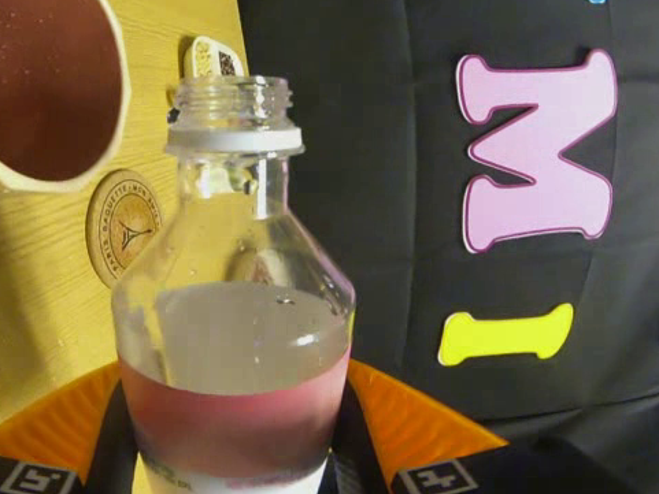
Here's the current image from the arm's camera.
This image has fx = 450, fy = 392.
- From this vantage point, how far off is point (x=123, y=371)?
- ~101 millimetres.
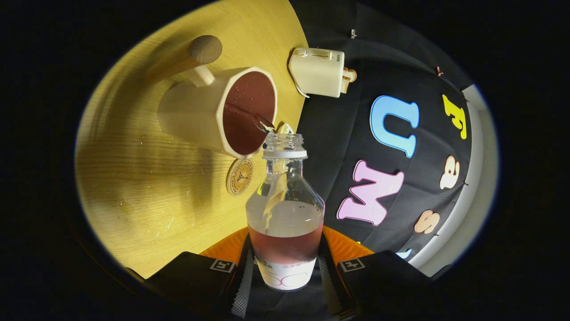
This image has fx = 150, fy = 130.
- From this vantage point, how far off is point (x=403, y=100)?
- ~512 millimetres.
